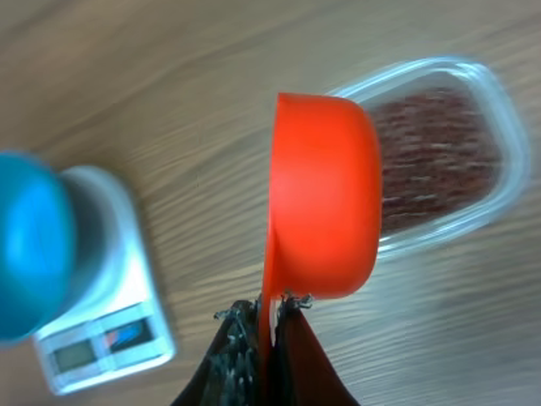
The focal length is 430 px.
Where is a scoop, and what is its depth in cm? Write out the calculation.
Position in the image: (324, 184)
Edges: (268, 229), (378, 237)
Span in the image = sqrt((378 - 268)^2 + (237 - 229)^2) = 110 px
Physical span: about 2.8 cm
Depth = focal length * physical span / span in the image = 430 * 2.8 / 110 = 10.9 cm
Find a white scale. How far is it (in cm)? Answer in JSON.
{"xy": [106, 341], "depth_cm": 42.3}
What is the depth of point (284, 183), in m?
0.103
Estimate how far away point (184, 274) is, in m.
0.419
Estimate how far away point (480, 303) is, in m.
0.325
